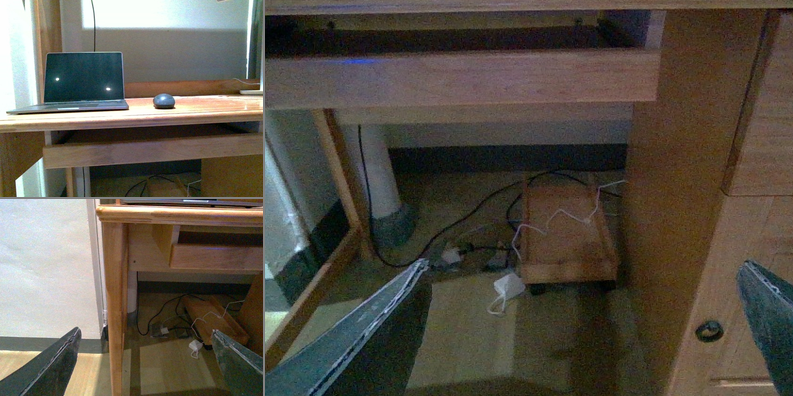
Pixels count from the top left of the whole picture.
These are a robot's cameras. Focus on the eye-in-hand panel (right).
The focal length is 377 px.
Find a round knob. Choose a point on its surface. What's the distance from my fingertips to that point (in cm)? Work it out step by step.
Where the fingertips would meet: at (580, 274), depth ~ 10.0 cm
Round knob: at (710, 331), depth ~ 55.5 cm
Forward = object depth - fingertip depth = 55.5 - 10.0 = 45.5 cm
Right of the fingertips ~ 23.0 cm
Down from the fingertips ~ 18.8 cm
Distance = sqrt(forward**2 + right**2 + down**2) = sqrt(45.5**2 + 23.0**2 + 18.8**2) = 54.3 cm
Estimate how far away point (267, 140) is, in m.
0.849
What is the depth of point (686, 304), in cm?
56.4
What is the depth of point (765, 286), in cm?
9.0
